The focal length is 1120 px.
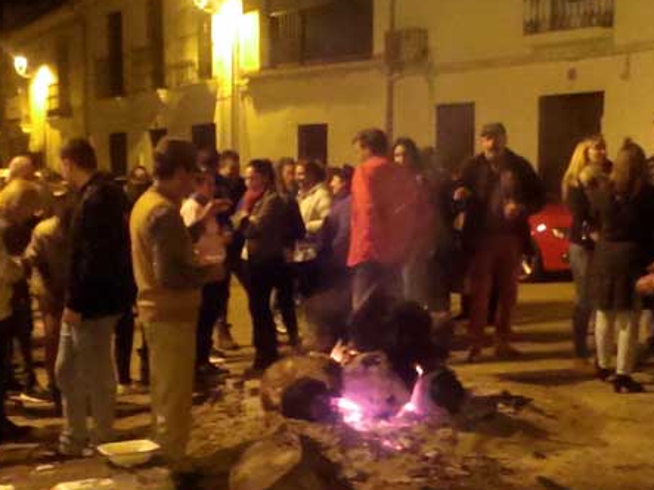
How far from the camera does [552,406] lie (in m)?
7.94

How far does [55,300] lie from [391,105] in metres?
16.0

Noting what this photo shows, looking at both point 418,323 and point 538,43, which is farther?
point 538,43

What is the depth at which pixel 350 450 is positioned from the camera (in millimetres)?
6715

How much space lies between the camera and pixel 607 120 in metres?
19.1

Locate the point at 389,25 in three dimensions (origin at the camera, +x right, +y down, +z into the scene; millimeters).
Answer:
(1266, -4434, 23087)

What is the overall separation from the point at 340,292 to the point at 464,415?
2.45 m

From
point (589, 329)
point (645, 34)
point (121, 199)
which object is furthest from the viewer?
point (645, 34)

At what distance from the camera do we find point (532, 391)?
8.45 m

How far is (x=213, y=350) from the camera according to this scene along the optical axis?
35.7 ft

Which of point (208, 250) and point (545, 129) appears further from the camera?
point (545, 129)

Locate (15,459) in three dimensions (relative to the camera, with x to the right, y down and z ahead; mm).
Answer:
(-1971, 1361, 7120)

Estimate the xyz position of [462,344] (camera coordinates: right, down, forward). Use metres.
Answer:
(1.29, 0.94, 10.57)

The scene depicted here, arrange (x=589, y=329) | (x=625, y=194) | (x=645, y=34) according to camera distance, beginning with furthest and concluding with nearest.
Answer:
(x=645, y=34) → (x=589, y=329) → (x=625, y=194)

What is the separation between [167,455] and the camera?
6.43 meters

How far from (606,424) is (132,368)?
15.1 ft

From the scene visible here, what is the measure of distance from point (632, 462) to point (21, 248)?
4.50 metres

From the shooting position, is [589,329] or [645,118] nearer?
[589,329]

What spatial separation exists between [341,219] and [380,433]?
2.92 meters

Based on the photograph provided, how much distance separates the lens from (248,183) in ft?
34.1

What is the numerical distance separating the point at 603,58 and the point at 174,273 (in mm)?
14344

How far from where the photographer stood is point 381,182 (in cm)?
850

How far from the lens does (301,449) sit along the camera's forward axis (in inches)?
212
